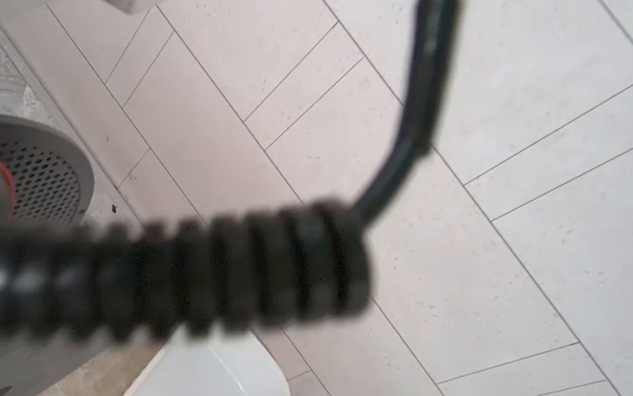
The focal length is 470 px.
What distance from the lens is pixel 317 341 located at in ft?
1.908

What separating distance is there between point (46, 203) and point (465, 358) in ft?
1.498

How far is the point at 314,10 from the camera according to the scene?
0.469 metres

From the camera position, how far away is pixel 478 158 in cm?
46.5

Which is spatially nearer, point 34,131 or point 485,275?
point 34,131

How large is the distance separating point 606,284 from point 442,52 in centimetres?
44.2

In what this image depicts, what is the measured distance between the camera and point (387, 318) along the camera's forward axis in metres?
0.542

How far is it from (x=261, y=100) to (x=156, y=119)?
0.471 feet

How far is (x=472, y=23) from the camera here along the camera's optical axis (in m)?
0.437

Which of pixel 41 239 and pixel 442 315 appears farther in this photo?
pixel 442 315

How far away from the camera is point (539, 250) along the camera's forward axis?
47.4cm

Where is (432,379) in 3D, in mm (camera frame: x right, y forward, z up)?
(115, 546, -184)

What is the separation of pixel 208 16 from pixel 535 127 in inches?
12.15

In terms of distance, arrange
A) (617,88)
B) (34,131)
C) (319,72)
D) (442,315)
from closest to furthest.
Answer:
(34,131)
(617,88)
(319,72)
(442,315)

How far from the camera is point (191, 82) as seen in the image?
53.1 centimetres

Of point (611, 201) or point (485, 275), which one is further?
point (485, 275)

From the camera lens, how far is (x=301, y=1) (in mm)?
470

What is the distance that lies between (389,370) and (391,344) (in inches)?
1.33

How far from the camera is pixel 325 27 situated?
471mm

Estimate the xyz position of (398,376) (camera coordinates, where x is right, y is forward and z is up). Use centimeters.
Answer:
(8.5, 55.9, -19.0)

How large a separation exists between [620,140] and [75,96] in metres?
0.561

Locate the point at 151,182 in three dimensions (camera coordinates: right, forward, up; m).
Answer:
(-0.218, 0.592, 0.020)

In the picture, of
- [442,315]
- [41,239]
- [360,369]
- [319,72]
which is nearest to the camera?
[41,239]
